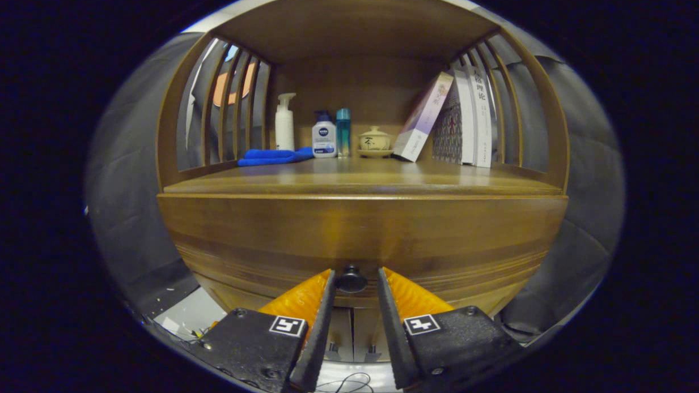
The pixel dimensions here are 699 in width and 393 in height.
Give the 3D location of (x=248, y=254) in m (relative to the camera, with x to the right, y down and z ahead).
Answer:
(-0.094, 0.061, 0.143)

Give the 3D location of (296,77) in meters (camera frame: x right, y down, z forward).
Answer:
(-0.155, -0.389, 0.392)

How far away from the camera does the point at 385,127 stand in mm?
439

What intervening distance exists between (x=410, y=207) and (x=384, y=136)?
12.26 inches

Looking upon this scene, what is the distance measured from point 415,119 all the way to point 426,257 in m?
0.30

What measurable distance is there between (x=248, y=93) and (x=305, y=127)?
20.1 cm

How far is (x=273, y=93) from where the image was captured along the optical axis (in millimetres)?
412

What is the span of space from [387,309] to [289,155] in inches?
13.31

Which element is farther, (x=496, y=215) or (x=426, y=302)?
(x=496, y=215)

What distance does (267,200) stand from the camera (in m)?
0.12

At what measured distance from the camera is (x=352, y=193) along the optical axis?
0.12 metres

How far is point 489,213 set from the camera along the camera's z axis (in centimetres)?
11.2

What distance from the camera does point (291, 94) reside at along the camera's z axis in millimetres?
359

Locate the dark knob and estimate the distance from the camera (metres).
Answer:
(352,278), 0.123 metres

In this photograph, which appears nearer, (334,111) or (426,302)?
(426,302)

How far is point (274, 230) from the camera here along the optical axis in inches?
5.15

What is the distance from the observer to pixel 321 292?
102 mm

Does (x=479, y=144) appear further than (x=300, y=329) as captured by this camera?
Yes
